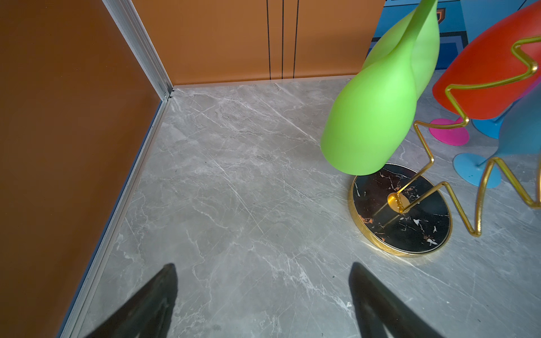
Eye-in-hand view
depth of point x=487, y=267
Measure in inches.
Roughly 11.2 inches.

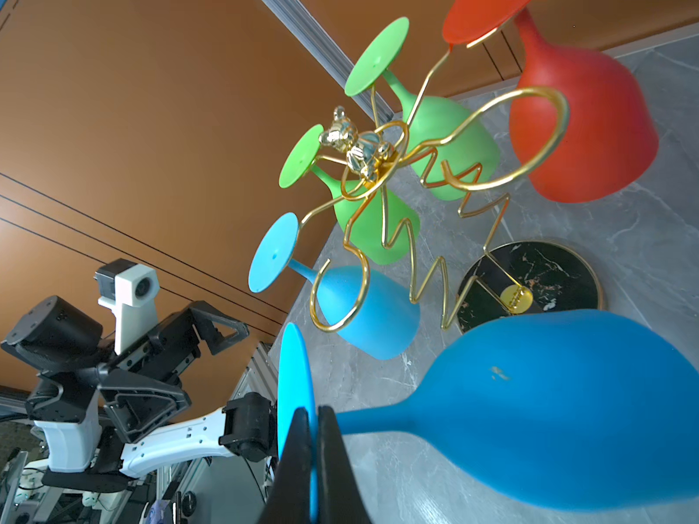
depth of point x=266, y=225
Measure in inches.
Roughly 30.4 inches.

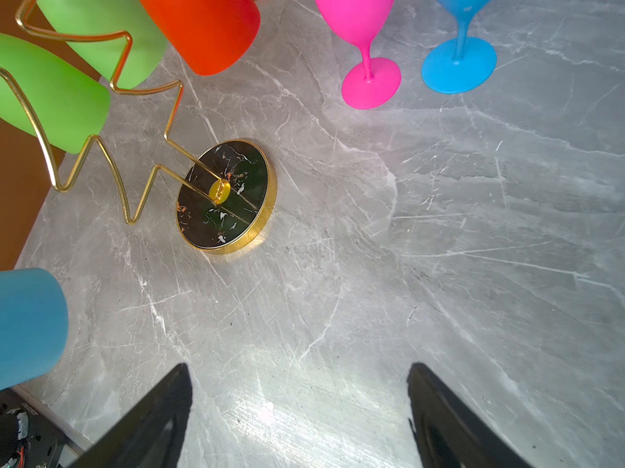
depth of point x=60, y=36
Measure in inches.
Roughly 7.0 inches.

